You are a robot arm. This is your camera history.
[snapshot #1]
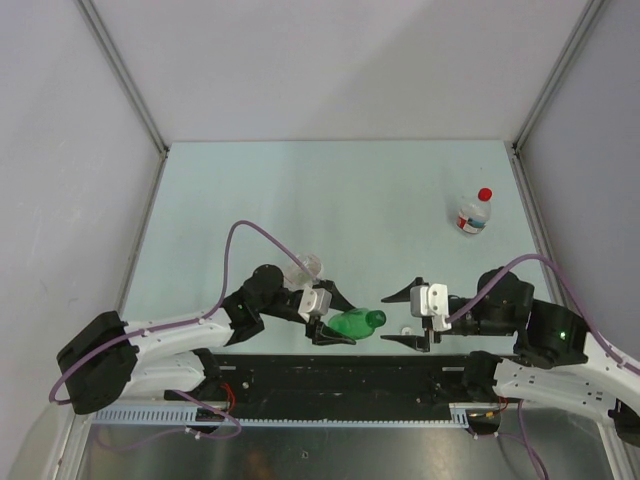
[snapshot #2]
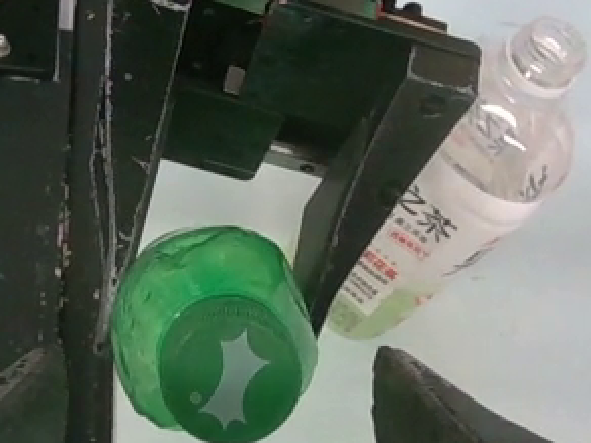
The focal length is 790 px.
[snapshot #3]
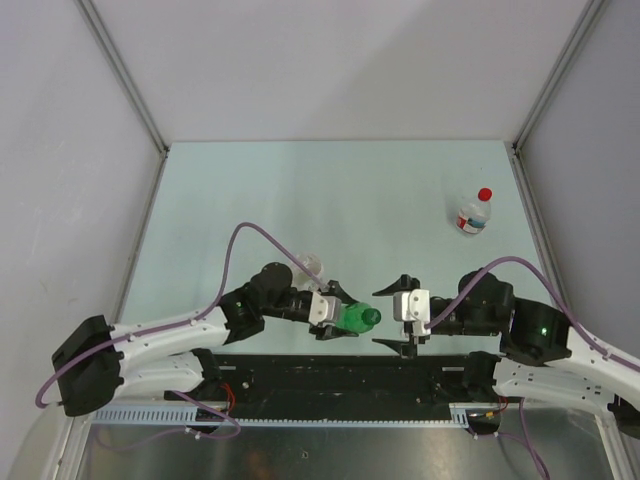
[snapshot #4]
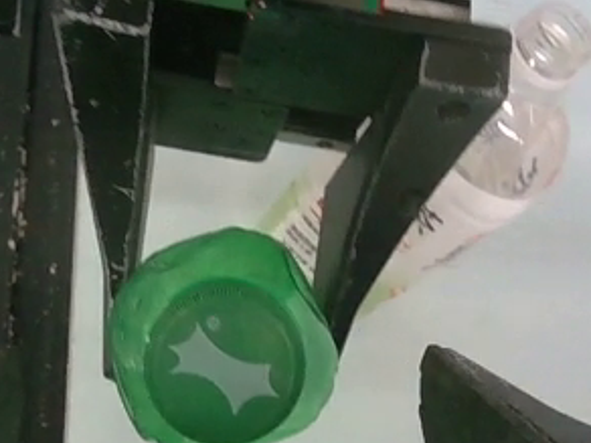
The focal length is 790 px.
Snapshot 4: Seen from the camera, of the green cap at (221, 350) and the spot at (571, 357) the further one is the spot at (571, 357).
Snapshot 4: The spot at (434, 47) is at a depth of 7 inches.
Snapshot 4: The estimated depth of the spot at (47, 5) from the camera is 19 inches.
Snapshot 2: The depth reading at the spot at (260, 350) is 6 inches.
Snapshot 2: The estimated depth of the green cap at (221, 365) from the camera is 6 inches.
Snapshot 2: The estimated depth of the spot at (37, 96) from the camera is 19 inches.
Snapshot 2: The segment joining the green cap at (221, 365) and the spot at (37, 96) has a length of 15 inches.
